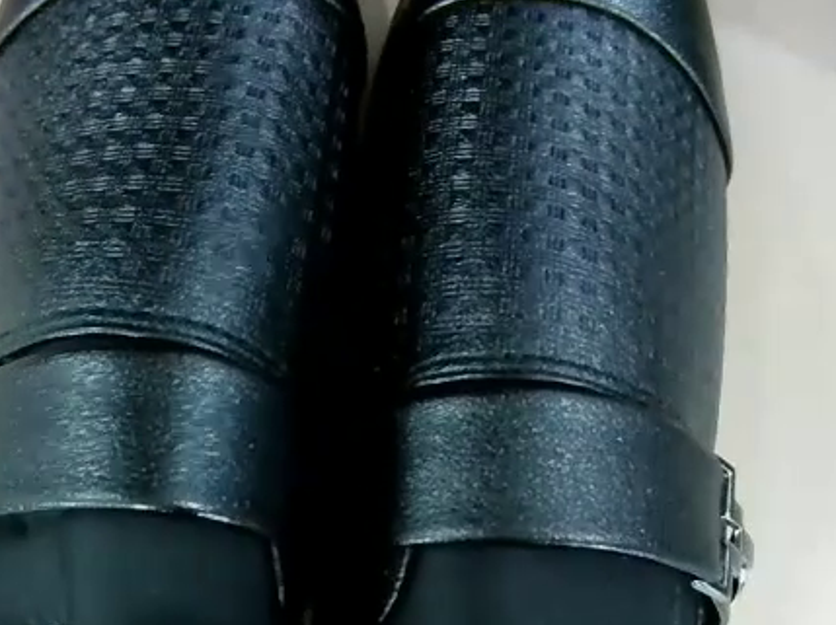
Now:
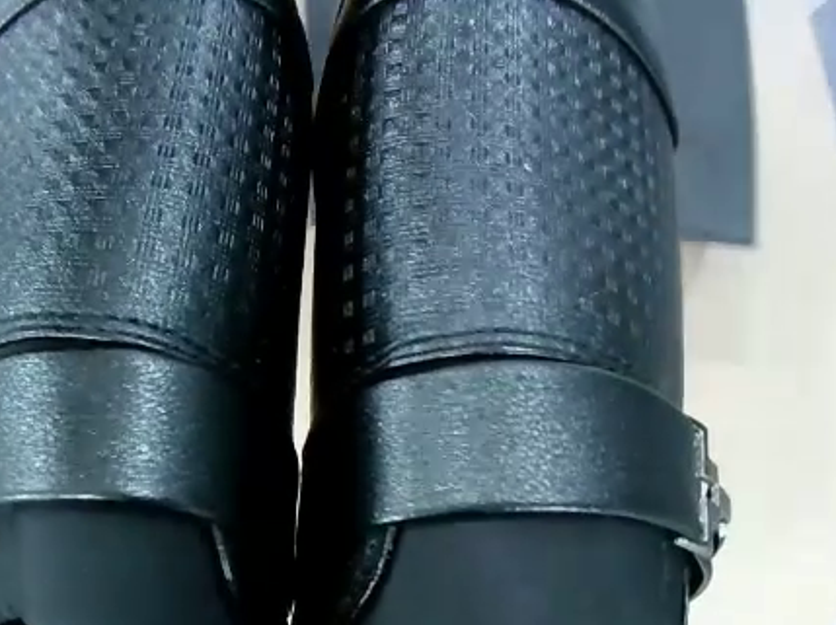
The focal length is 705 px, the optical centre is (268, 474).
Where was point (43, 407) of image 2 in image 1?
moved
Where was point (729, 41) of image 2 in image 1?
out of view
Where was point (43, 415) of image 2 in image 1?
moved
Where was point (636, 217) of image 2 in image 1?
moved
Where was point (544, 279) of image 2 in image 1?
moved
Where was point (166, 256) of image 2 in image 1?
moved
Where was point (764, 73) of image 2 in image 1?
out of view
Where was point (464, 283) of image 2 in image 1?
moved
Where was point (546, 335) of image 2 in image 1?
moved
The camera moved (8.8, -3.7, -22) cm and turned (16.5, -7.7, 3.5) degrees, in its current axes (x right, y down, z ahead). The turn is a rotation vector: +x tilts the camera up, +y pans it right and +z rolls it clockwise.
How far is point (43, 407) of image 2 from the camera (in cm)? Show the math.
Same point in image 1: it moved, so can't triangulate
Depth ≈ 9.3 cm
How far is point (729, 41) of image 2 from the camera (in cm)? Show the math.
Same point in image 1: out of view, so can't triangulate
Depth ≈ 22.6 cm
